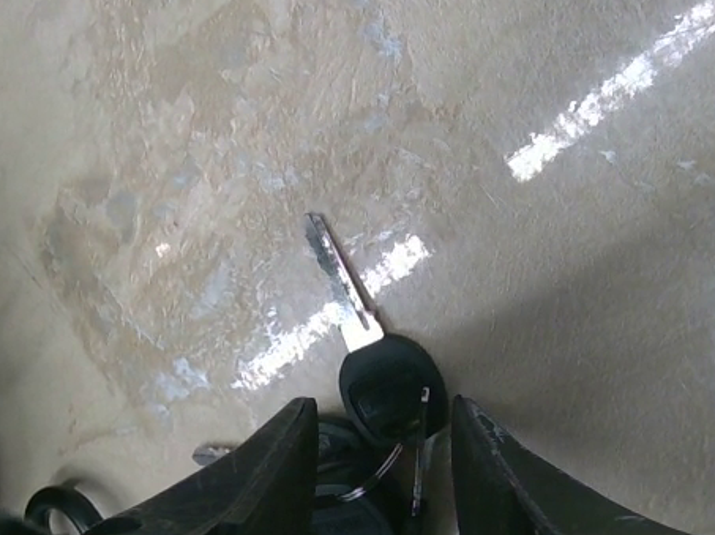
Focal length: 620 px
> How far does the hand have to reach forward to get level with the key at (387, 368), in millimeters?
approximately 11 millimeters
